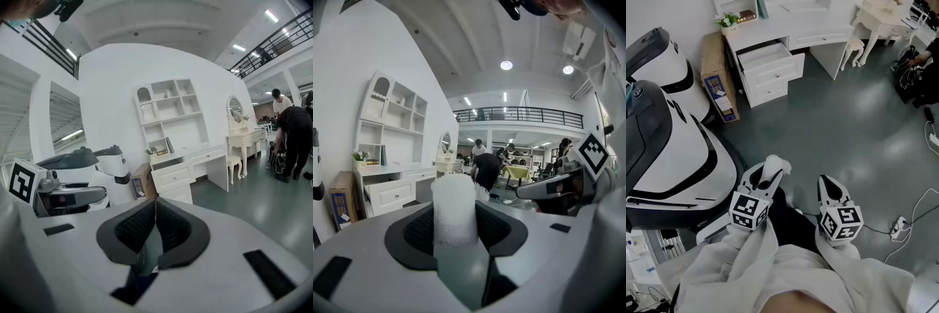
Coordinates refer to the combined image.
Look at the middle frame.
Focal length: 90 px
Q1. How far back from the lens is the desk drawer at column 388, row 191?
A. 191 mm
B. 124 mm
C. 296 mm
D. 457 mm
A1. D

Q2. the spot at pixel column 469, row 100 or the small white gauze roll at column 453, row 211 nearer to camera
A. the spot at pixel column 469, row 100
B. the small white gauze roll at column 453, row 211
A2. B

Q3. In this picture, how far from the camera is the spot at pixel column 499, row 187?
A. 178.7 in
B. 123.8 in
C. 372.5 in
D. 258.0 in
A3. B

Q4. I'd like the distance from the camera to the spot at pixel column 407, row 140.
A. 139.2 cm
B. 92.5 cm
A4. A

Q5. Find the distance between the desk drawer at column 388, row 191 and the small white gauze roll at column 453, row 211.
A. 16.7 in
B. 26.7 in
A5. B

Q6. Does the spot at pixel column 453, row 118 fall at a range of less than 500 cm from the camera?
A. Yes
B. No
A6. A

